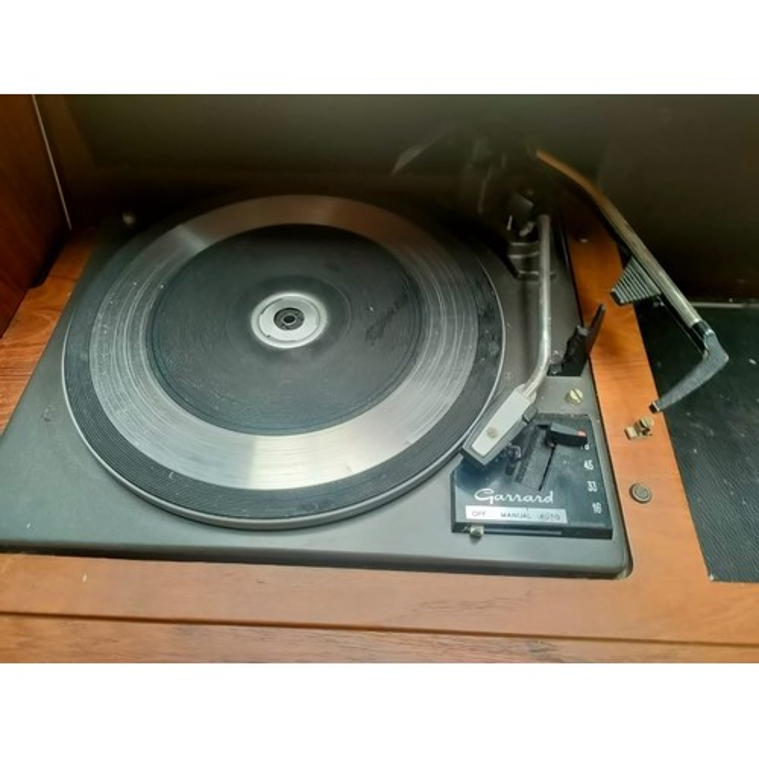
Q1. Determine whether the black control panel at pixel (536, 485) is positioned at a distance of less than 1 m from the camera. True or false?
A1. True.

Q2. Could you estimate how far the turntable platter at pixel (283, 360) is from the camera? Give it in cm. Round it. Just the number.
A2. 62

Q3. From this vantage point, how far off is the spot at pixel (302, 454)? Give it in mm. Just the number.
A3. 561

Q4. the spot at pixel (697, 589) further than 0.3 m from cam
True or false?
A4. True.

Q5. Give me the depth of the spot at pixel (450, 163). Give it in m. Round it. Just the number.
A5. 0.71

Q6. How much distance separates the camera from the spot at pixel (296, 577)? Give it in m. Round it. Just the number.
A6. 0.54

